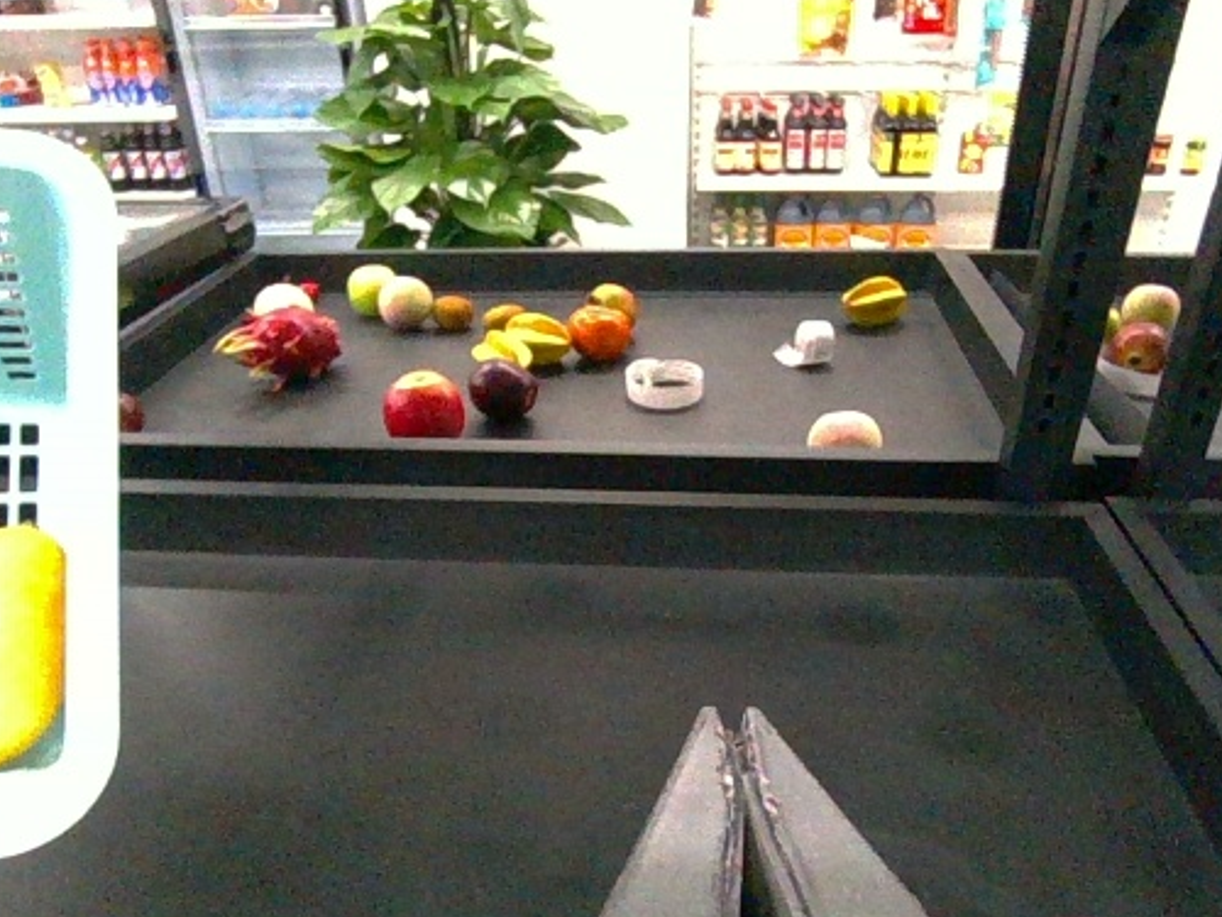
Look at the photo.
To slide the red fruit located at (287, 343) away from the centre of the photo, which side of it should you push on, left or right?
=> right
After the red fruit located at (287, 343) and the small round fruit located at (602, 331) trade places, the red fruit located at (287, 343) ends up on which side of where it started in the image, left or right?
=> right
